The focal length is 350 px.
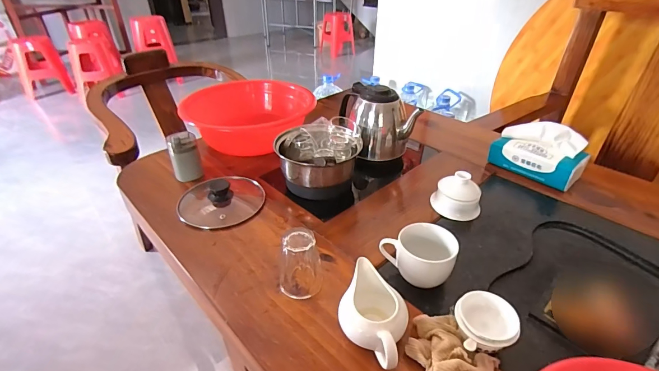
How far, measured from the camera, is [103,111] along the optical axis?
111.6cm

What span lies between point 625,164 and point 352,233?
1.172m

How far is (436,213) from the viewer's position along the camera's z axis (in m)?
0.616

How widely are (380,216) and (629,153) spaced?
3.620 ft

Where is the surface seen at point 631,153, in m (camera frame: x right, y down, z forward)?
(1.025, -0.107, 1.173)

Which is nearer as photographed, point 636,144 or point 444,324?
point 444,324

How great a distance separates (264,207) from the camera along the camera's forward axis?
0.625 metres

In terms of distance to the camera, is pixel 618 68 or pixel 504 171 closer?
pixel 504 171

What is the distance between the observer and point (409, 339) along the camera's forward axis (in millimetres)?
396

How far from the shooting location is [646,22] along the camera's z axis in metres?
1.198

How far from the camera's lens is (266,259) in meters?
0.516

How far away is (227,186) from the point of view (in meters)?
0.623

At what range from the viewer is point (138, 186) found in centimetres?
69.7

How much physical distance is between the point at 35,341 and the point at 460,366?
141.5 cm

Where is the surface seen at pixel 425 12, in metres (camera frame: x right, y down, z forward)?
(0.547, -0.988, 1.971)

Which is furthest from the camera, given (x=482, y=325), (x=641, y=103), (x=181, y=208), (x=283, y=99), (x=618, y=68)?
(x=618, y=68)

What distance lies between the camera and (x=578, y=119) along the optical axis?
1433 millimetres

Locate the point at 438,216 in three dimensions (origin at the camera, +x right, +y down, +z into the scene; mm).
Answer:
(193, 54, 613)

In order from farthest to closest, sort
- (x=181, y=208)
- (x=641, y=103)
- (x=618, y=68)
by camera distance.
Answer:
(x=618, y=68) > (x=641, y=103) > (x=181, y=208)

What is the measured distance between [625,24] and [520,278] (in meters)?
1.304

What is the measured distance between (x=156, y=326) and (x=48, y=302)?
0.467 m

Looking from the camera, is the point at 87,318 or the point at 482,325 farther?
the point at 87,318

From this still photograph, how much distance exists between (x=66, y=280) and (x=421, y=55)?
2.099 meters
